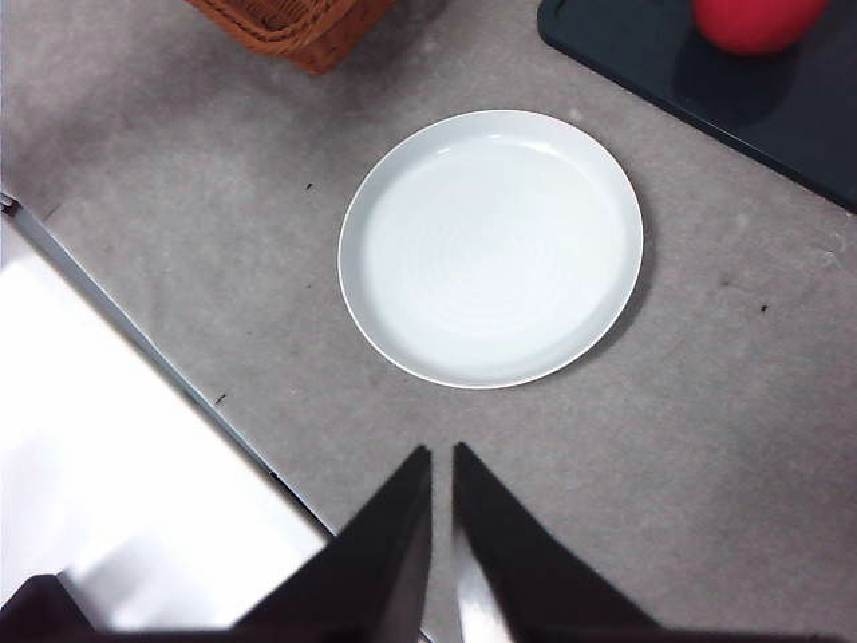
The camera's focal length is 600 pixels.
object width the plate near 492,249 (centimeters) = 18.5
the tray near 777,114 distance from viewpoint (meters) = 0.367
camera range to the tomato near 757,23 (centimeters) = 34.2
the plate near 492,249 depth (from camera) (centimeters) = 38.0
